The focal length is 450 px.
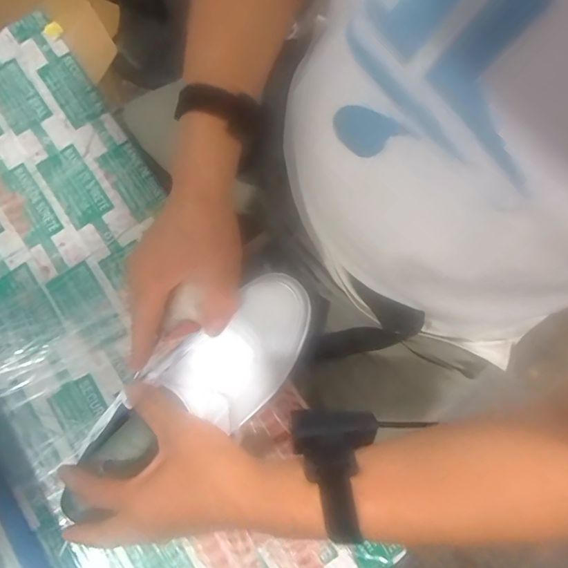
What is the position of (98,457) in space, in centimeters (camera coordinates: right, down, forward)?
(-15.7, 14.7, 38.3)

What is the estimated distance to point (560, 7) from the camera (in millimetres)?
189

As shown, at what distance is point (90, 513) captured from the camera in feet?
1.217

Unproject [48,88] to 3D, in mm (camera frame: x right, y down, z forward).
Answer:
(-313, -260, 599)

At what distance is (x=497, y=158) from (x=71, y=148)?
0.524m

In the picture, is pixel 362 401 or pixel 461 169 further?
pixel 362 401

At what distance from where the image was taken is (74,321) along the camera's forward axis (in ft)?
1.736

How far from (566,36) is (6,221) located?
0.591 m

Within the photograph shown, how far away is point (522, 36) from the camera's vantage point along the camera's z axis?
20.7 cm

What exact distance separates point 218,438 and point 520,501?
0.205 m

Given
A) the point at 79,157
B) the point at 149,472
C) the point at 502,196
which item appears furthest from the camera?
the point at 79,157

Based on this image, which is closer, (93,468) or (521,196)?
(521,196)

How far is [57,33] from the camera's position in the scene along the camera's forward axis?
0.624m

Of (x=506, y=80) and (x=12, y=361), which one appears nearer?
(x=506, y=80)

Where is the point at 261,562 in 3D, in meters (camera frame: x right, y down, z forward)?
(-0.024, 0.294, 0.476)

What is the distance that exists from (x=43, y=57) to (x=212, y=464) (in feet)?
1.921

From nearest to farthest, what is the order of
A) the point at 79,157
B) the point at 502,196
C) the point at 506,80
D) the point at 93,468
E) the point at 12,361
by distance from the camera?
1. the point at 506,80
2. the point at 502,196
3. the point at 93,468
4. the point at 12,361
5. the point at 79,157

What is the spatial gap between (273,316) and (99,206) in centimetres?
27.0

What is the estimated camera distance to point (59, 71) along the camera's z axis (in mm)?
605

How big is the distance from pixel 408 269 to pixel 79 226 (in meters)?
0.400

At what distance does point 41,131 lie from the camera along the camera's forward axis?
58.5cm

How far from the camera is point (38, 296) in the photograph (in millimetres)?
534

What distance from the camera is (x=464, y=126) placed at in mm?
254
